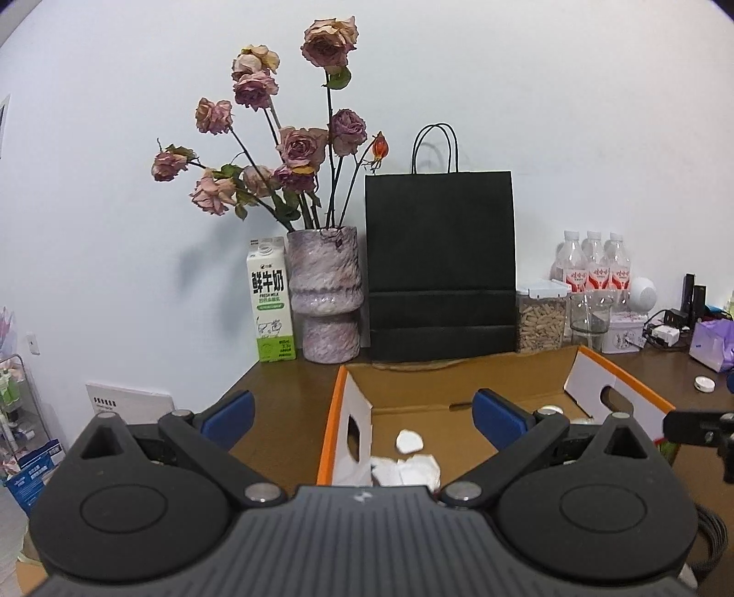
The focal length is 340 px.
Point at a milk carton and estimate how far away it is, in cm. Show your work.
Pixel: (266, 257)
Opposite edges: (264, 238), (277, 360)
Span in the image = √((277 − 264)² + (360 − 238)²) = 123 px
Physical span ≈ 23.7 cm
Distance = focal length × physical span ÷ span in the image = 340 × 23.7 ÷ 123 = 65.5 cm
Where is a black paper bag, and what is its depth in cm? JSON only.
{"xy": [439, 233], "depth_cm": 55.4}
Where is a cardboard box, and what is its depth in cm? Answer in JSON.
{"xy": [378, 401], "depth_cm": 43.1}
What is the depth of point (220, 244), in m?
0.717
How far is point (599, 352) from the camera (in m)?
0.539
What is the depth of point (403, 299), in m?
0.581
